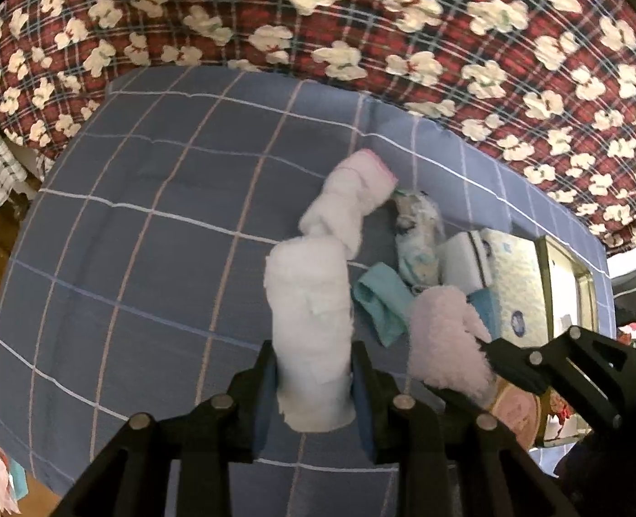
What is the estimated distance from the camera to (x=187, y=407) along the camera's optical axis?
0.18m

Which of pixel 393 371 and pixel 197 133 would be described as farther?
pixel 197 133

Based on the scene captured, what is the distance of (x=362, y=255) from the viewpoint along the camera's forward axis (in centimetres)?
26.5

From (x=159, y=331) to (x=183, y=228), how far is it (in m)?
0.10

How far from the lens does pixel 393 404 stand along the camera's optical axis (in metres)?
0.07

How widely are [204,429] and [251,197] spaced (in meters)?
0.23

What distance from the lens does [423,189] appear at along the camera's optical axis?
12.68 inches

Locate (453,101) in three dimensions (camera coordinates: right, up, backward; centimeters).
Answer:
(20.2, 23.9, -33.2)

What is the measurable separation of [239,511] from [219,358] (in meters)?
0.14

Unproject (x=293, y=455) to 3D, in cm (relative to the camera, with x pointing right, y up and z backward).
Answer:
(-1.9, -16.0, -18.4)

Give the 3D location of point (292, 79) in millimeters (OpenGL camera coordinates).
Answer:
(-37, 265, -348)

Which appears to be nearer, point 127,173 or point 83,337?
point 83,337

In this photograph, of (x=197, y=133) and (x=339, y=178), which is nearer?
(x=339, y=178)

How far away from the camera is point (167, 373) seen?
0.19m

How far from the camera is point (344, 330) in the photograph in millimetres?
105

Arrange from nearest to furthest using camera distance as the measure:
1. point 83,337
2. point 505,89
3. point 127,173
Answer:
point 83,337
point 127,173
point 505,89

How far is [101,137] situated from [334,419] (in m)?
0.39

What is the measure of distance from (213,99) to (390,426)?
384 mm

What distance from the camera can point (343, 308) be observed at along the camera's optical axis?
4.20 inches

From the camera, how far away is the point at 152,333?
194 millimetres

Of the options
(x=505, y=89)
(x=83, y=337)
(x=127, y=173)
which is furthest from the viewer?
(x=505, y=89)

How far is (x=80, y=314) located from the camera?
7.01 inches

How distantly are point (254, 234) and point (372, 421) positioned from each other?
20.5cm
